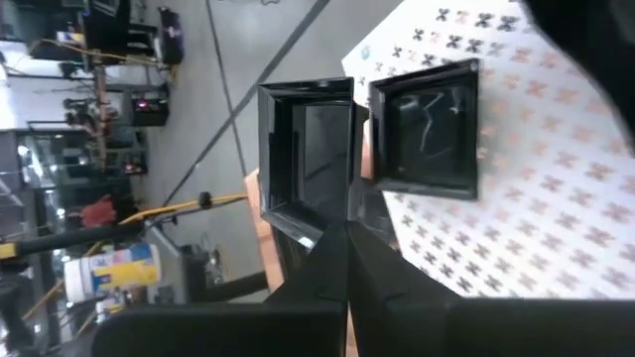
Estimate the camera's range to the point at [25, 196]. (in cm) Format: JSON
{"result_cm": 473.8}
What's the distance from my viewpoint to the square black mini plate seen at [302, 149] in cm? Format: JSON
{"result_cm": 14.2}
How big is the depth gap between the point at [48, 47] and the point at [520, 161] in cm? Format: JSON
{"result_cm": 331.5}
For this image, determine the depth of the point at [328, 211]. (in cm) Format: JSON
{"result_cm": 13.5}
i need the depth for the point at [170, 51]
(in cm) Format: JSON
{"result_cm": 372.5}
